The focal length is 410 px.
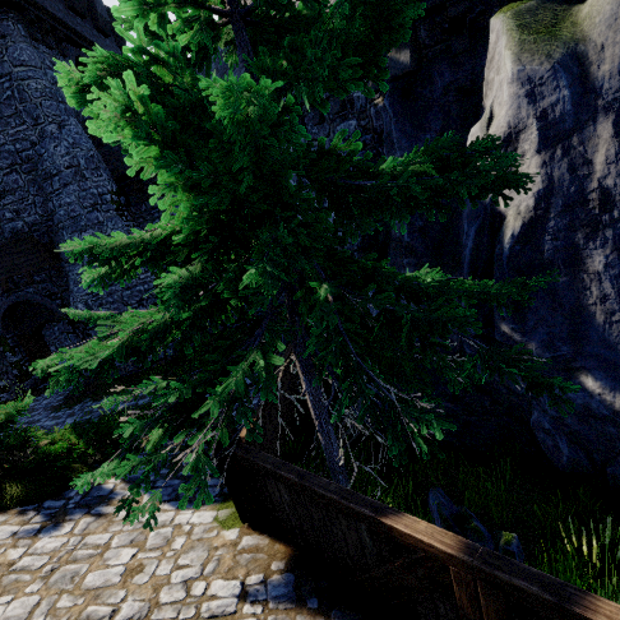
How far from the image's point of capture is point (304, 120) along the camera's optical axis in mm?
12345

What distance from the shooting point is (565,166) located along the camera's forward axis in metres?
6.01

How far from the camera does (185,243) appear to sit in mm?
3755

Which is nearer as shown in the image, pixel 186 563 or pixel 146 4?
pixel 146 4

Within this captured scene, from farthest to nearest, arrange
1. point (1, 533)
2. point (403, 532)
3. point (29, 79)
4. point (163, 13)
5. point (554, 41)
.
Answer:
point (29, 79) → point (554, 41) → point (1, 533) → point (163, 13) → point (403, 532)

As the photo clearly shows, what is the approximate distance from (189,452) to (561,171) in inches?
243

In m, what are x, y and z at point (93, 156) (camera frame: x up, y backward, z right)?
(6.13, -16.81, -8.75)

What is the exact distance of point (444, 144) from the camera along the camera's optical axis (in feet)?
15.8

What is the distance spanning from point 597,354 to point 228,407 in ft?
16.6

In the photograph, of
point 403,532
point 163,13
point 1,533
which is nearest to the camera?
point 403,532

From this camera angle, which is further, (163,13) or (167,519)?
(167,519)

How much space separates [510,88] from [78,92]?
233 inches

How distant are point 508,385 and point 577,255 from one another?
2346mm

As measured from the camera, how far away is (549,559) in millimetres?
5416

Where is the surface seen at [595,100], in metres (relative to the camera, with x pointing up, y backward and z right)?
(2.85, -5.92, 3.91)

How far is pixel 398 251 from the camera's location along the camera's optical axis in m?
8.79

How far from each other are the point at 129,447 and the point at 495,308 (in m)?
5.47

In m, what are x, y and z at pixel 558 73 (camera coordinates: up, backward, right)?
(3.32, -6.12, 3.50)

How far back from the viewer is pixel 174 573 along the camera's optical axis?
14.4ft

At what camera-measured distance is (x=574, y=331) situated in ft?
19.2

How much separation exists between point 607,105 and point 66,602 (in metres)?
9.03

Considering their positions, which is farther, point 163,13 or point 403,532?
point 163,13

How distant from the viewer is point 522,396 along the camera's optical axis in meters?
6.81
